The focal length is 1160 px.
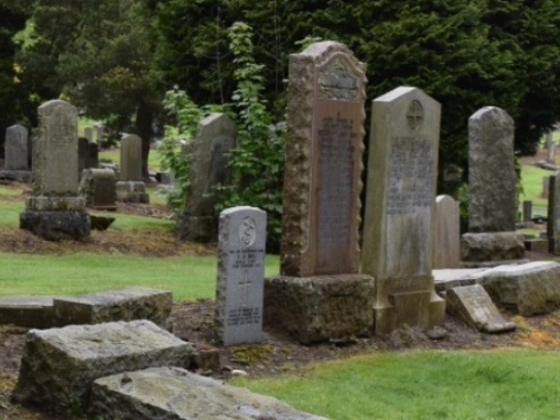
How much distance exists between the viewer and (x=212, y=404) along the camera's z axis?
25.9 feet

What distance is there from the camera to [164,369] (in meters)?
8.43

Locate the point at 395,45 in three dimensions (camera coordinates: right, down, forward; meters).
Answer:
(2.23, -3.16, 22.25)

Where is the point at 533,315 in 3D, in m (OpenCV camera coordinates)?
(3.08, 1.28, 13.98)

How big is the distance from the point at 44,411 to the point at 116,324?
103cm

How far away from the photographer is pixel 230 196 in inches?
829

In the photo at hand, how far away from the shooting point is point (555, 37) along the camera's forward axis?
25.7 metres

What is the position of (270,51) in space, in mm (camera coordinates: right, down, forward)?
(-195, -3178, 23369)

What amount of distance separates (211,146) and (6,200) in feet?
25.8

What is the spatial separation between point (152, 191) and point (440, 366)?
24617mm

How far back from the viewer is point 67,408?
8066 millimetres

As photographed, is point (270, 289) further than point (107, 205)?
No

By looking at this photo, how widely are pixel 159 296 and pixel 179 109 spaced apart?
1241cm

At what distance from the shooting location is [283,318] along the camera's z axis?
11.6m

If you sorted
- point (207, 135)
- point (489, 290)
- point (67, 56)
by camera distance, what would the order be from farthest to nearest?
point (67, 56) → point (207, 135) → point (489, 290)

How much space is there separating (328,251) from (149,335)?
128 inches

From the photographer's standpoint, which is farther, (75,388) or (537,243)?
(537,243)

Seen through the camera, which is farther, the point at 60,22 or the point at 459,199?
the point at 60,22

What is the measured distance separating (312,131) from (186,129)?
11.5 m

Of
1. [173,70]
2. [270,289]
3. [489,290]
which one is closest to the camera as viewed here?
[270,289]

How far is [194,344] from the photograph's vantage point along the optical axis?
1043 cm

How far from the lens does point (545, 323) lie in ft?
44.7

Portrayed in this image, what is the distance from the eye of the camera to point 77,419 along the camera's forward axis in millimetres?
8031
